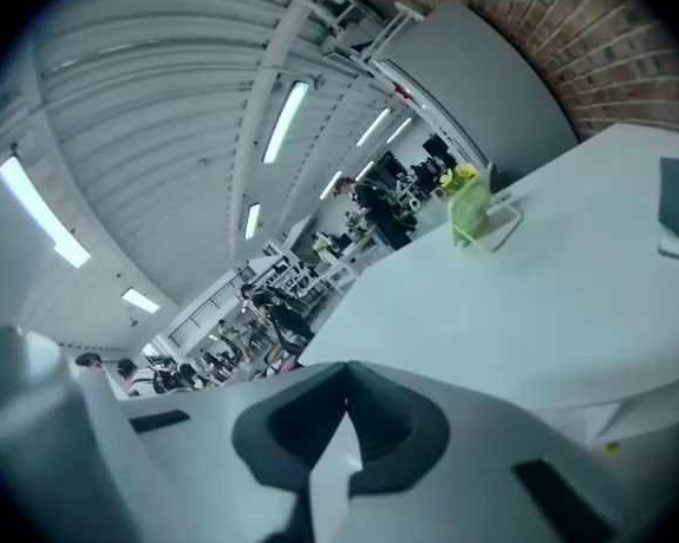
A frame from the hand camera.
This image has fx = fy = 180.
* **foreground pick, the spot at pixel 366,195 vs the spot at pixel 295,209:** the spot at pixel 366,195
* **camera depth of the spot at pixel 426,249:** 0.57 meters
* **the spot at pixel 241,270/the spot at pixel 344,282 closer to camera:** the spot at pixel 344,282
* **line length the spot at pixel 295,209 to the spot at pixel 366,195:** 2.86 meters
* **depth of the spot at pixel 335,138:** 3.64 meters
